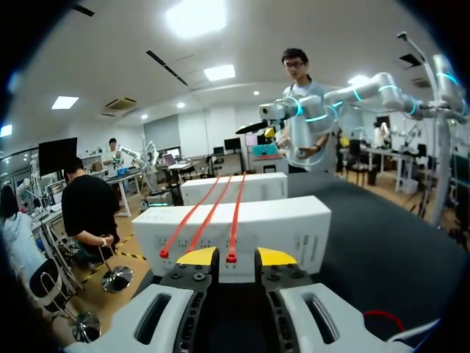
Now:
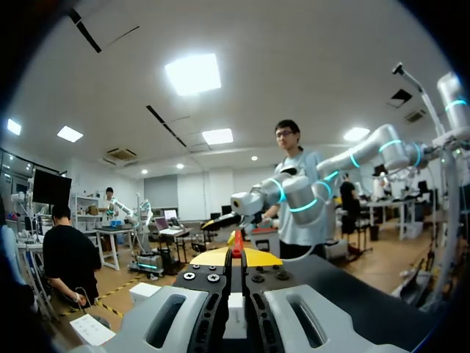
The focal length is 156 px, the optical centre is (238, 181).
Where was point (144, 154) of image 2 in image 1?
[144, 99]
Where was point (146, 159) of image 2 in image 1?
[146, 103]
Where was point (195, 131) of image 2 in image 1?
[197, 69]
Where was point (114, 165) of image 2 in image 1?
[113, 117]
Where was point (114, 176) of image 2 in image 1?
[113, 129]
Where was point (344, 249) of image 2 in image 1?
hidden
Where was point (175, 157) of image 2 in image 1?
[176, 97]
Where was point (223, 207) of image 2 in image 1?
[226, 141]
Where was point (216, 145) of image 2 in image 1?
[218, 81]
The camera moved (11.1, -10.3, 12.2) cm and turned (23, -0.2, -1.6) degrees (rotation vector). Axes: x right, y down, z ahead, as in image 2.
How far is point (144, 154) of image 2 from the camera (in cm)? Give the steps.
In image 1: (144, 99)
Lens distortion: too large to triangulate
Estimated depth ≈ 352.1 cm
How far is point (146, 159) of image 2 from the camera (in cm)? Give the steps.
In image 1: (146, 103)
Lens distortion: too large to triangulate
Estimated depth ≈ 385.8 cm
